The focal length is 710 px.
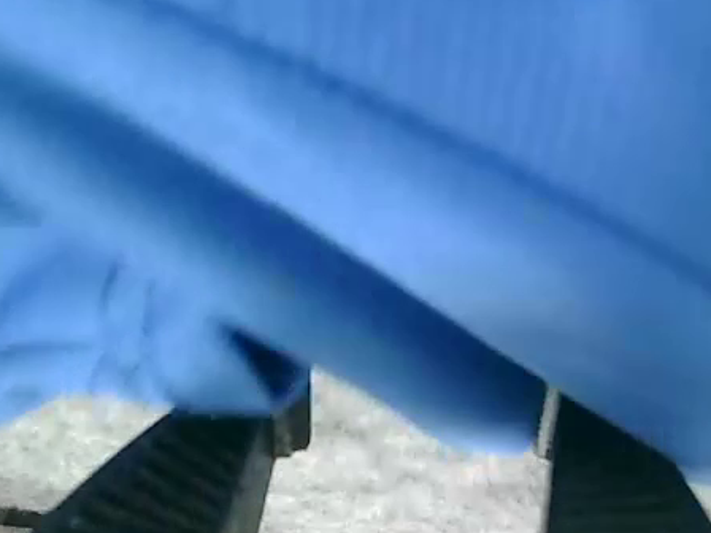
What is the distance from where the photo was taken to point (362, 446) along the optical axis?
0.158 meters

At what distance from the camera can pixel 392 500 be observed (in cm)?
17.6

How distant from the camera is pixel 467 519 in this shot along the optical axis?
177 mm

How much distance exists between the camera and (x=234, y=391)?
0.374ft

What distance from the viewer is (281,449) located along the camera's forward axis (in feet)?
0.393

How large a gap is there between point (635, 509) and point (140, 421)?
11.5 cm

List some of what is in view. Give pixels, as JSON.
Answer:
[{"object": "blue cotton shirt", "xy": [394, 107]}]

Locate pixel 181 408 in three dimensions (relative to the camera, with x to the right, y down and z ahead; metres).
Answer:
(-0.027, 0.022, 0.114)

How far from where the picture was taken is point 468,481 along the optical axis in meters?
0.161

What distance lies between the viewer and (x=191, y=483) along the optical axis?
9.5 centimetres

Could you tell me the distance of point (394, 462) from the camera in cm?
16.1

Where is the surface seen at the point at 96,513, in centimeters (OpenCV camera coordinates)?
(-3.2, 3.0, 8.9)
